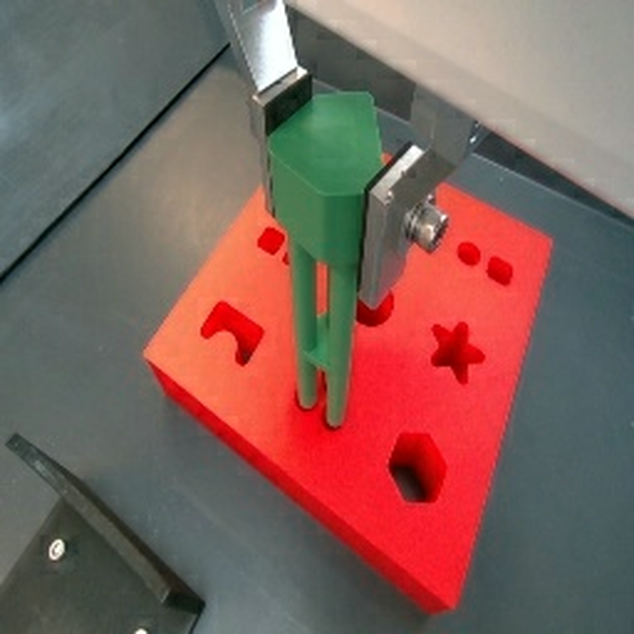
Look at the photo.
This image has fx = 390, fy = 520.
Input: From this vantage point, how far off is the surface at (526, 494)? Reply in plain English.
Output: The estimated depth of the surface at (526, 494) from the camera is 27.4 cm.
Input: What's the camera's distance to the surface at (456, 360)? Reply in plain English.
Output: The depth of the surface at (456, 360) is 28.8 cm.
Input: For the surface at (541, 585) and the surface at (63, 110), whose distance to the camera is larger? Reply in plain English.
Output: Of the pair the surface at (541, 585) and the surface at (63, 110), the one farther out is the surface at (63, 110).
